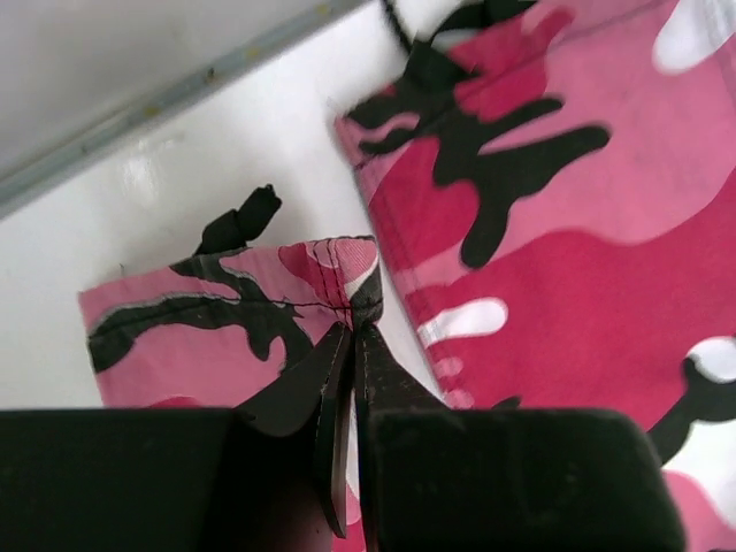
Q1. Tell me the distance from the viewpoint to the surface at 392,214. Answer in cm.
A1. 21.7

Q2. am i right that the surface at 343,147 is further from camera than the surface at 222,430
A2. yes

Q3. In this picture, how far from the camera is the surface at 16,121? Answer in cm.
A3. 22.3

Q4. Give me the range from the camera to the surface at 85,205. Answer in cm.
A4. 22.4

